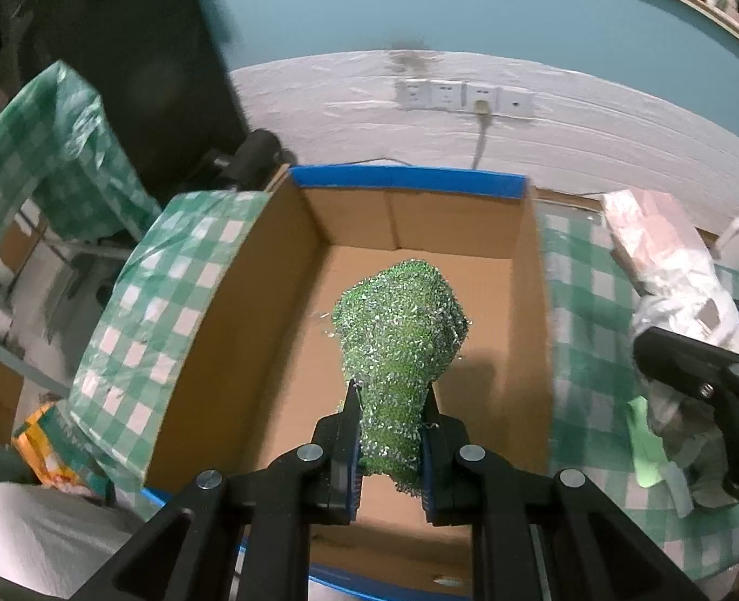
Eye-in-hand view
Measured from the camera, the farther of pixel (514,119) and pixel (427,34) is pixel (514,119).
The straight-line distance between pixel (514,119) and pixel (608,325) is 66 centimetres.
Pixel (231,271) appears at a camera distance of 25 centimetres.
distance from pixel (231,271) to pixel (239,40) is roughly 85 centimetres
